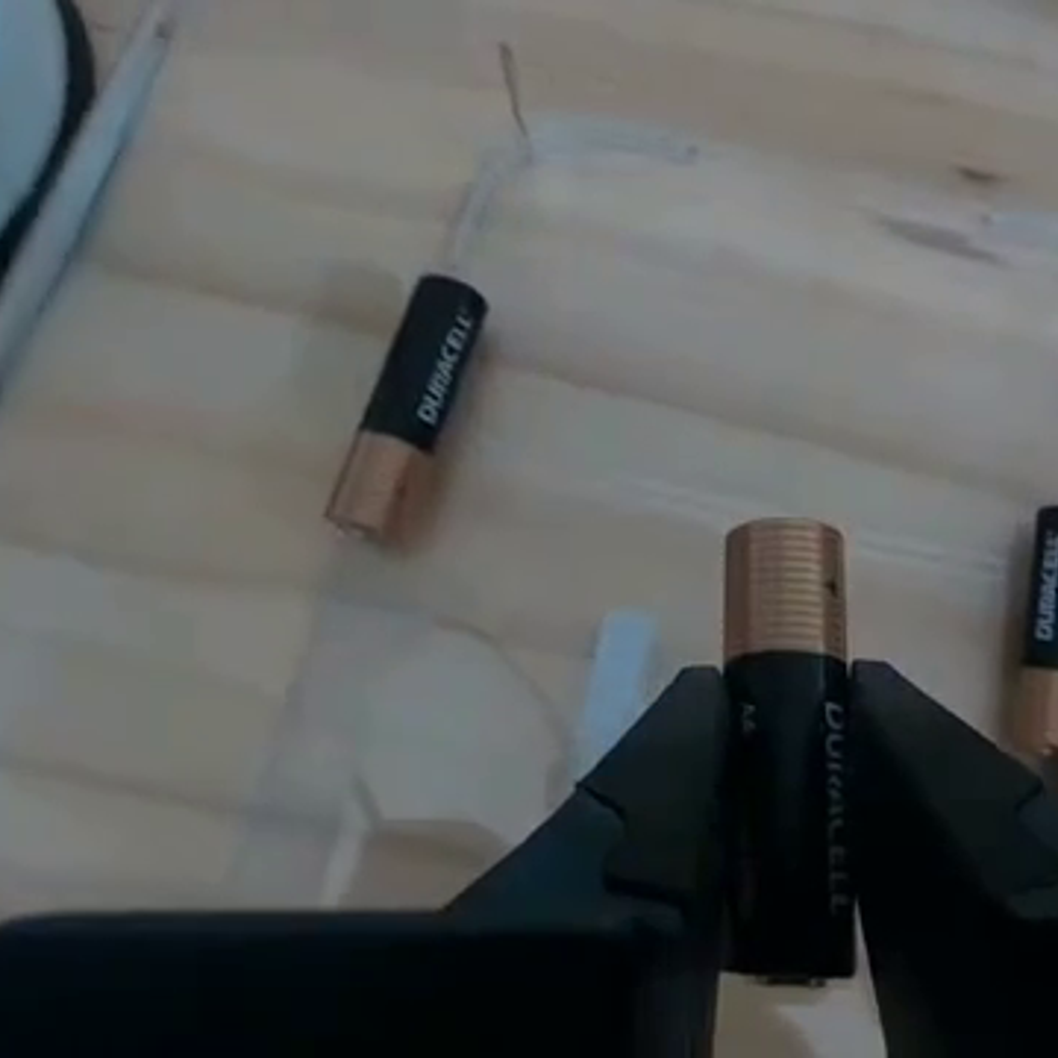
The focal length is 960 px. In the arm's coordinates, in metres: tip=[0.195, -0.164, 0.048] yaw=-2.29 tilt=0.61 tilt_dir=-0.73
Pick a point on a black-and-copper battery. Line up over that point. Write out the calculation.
Black-and-copper battery: at (783, 589)
Where the gripper would land: (766, 696)
Gap right in the image ≈ 0.001 m
Gap up in the image ≈ 0.011 m
Image right, in the arm's axes = (cos(yaw), sin(yaw)) = (cos(-2.29), sin(-2.29)) = (-0.659, -0.752)
Image up, in the arm's axes = (-sin(yaw), cos(yaw)) = (0.752, -0.659)
Move = gap right × image right + gap up × image up = 0.001 × (-0.659, -0.752) + 0.011 × (0.752, -0.659) = (0.008, -0.008) m
New position = tip + move = (0.195, -0.164) + (0.008, -0.008) = (0.203, -0.172) m
Length of the move = √(0.008² + (-0.008)²) = 0.011 m
Lined up before moving (within 0.02 m)? 0.011 < 0.02, so yes
